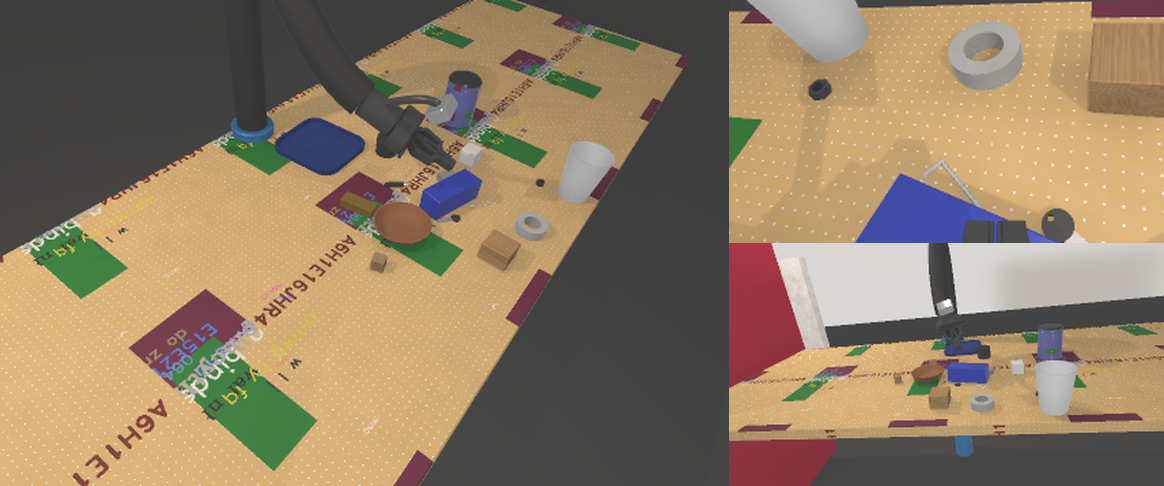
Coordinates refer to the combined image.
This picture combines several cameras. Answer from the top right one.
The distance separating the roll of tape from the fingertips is 8.0 inches.
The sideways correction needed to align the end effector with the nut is 5.8 inches to the left.
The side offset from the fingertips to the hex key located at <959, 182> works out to 0.9 inches to the left.
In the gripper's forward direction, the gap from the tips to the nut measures 7.5 inches.
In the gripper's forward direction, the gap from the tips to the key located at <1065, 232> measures 2.6 inches.
